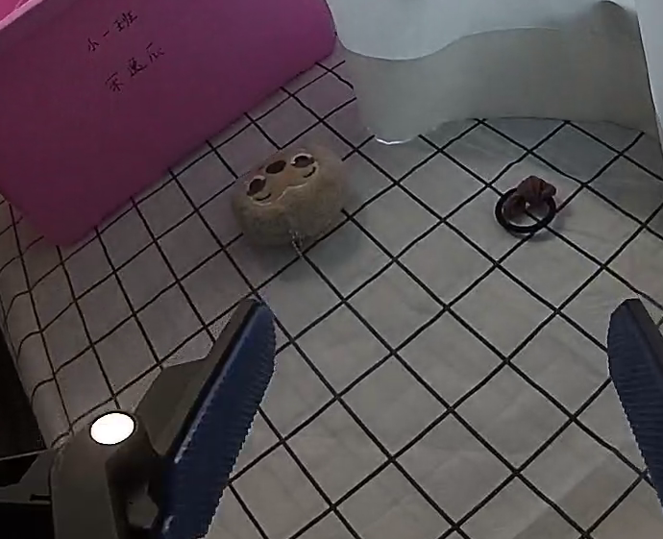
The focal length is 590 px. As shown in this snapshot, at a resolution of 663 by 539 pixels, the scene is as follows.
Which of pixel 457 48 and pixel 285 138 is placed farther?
pixel 285 138

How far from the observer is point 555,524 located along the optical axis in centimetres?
24.5

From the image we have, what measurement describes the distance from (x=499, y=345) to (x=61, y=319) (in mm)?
312

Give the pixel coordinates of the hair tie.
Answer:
(526,206)

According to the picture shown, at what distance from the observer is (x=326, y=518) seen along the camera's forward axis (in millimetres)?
283

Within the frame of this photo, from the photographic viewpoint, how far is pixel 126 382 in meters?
0.366

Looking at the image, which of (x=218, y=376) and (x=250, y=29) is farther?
(x=250, y=29)

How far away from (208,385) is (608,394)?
0.779 ft

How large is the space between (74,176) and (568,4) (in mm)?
366

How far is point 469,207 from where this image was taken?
14.18 inches

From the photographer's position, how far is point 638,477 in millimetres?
242

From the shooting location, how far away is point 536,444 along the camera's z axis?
0.270m

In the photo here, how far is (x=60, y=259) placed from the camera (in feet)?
1.476

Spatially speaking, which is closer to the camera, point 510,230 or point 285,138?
point 510,230

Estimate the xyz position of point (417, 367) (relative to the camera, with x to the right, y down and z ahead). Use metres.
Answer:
(0.045, 0.053, 0.314)

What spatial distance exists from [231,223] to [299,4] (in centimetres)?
18.1

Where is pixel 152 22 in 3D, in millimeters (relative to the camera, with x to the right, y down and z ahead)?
(-128, -161, 365)

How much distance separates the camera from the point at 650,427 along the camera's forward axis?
8.8cm
